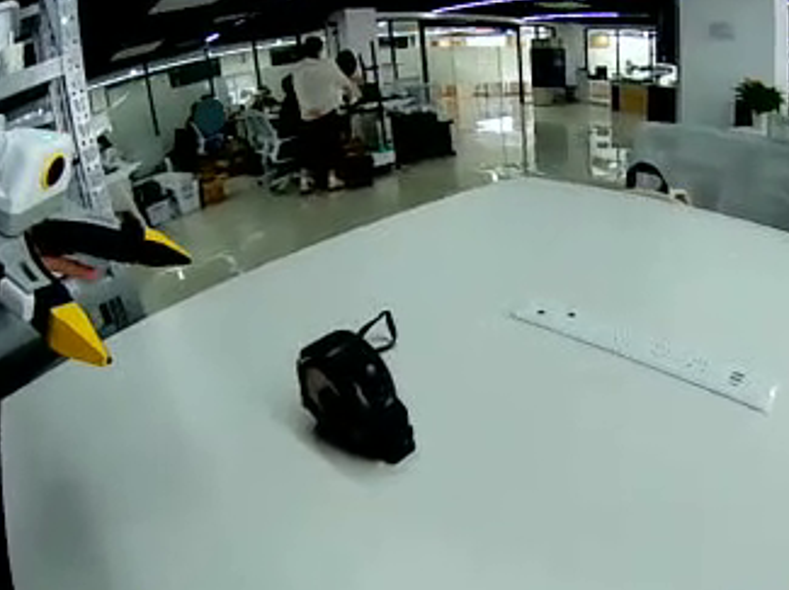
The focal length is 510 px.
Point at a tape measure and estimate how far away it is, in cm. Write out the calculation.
Location: (353, 392)
Edge pixels: (343, 330), (363, 457)
Span in pixels = √((363 - 343)² + (457 - 330)²) = 129 px
Real span ≈ 9.9 cm
Distance from the camera = focal length · real span / span in pixels = 510 · 9.9 / 129 = 39.1 cm
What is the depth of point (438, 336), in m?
0.547
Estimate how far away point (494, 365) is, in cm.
48.9
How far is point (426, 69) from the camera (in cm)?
533.0
